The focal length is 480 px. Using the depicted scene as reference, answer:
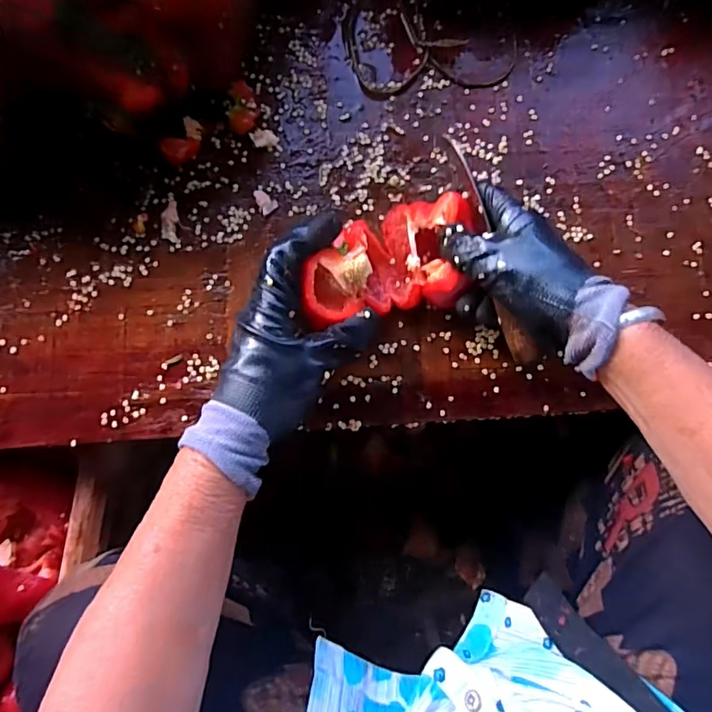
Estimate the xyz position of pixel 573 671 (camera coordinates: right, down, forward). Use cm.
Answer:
(16.4, 23.4, 38.4)

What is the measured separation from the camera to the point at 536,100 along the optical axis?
1.316 feet

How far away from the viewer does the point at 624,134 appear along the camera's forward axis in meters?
0.400

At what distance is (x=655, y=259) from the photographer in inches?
15.52

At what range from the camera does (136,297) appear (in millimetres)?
394

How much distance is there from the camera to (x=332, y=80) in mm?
401

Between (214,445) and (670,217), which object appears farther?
(670,217)

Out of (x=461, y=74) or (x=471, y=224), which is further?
(x=461, y=74)

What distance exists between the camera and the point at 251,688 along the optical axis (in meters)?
0.353

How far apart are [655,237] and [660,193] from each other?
0.129 ft

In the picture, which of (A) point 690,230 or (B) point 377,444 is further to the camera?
(B) point 377,444

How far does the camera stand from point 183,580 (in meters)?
0.281

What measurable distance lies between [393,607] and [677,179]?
0.639 meters

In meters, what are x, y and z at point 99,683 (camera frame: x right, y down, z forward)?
(-0.124, 0.156, 0.255)

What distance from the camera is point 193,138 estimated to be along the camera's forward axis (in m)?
0.384

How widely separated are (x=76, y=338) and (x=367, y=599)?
540mm

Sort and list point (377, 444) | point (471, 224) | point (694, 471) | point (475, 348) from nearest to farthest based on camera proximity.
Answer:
point (694, 471)
point (471, 224)
point (475, 348)
point (377, 444)

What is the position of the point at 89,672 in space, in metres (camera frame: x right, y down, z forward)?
(-0.131, 0.154, 0.260)

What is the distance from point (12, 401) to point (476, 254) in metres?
0.370

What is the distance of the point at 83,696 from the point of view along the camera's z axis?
0.255 metres

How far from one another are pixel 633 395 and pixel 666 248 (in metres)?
0.190

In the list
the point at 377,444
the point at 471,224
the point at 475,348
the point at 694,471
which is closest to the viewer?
the point at 694,471

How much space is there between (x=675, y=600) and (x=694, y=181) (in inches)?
13.19
